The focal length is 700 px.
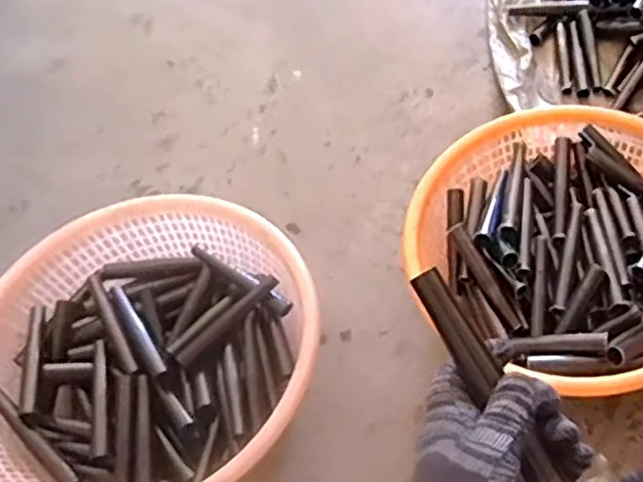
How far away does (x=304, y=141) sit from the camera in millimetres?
1138

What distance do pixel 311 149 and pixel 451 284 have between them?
1.156 feet

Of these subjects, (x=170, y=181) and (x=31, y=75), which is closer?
(x=170, y=181)

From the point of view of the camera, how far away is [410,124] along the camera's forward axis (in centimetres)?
112.3

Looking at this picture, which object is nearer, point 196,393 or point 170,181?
point 196,393

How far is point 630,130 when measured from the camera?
2.874ft

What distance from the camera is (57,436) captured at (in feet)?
2.908

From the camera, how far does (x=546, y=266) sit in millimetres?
843

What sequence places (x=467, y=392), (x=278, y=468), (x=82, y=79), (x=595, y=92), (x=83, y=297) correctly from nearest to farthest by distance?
(x=467, y=392), (x=278, y=468), (x=83, y=297), (x=595, y=92), (x=82, y=79)

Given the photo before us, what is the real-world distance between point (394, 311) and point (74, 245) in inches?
16.22

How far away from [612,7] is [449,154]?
0.440 meters

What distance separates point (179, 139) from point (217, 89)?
11.2cm

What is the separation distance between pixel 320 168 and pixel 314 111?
116 millimetres

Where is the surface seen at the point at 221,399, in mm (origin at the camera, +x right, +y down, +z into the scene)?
(-113, 189, 872)

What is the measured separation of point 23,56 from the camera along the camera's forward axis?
1377 mm

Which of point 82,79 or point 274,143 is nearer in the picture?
point 274,143

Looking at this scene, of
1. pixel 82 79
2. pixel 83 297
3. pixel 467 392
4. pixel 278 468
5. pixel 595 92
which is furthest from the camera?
pixel 82 79

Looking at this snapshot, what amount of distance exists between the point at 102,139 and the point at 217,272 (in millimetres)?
390

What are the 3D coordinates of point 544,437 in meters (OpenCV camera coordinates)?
(0.118, 0.105, 0.358)

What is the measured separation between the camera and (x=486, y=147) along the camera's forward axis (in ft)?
3.071

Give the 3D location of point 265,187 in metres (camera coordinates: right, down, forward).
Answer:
(-0.077, -0.080, 1.109)

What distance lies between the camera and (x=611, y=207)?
860 mm

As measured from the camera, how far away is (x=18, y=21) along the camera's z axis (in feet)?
4.667
